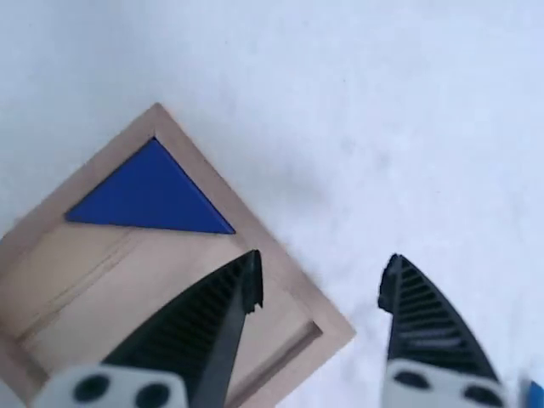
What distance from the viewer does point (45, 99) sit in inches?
5.97

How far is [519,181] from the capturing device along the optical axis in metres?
0.17

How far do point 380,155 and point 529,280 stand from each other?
3.42 inches

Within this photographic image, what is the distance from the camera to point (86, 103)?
153 mm

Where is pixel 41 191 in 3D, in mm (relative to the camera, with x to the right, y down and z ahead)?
(-96, -5, 154)

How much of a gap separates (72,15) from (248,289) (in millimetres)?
127

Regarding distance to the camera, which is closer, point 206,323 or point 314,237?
point 206,323

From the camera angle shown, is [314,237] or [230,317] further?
[314,237]

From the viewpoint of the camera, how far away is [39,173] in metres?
0.15

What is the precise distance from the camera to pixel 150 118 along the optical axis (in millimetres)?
155

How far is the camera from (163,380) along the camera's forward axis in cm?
7.5

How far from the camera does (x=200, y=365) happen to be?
3.27 inches

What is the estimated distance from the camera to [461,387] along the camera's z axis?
0.246 feet

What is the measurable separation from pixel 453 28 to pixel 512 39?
0.03 m

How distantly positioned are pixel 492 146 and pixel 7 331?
0.712 feet

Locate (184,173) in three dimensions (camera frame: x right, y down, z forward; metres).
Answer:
(-0.039, -0.013, 0.157)

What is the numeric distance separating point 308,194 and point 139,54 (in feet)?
0.29

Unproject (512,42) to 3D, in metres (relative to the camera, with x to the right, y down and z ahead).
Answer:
(0.098, -0.068, 0.162)

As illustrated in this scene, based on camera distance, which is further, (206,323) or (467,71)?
(467,71)

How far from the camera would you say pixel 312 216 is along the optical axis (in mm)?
162

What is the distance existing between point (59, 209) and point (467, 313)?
7.01 inches
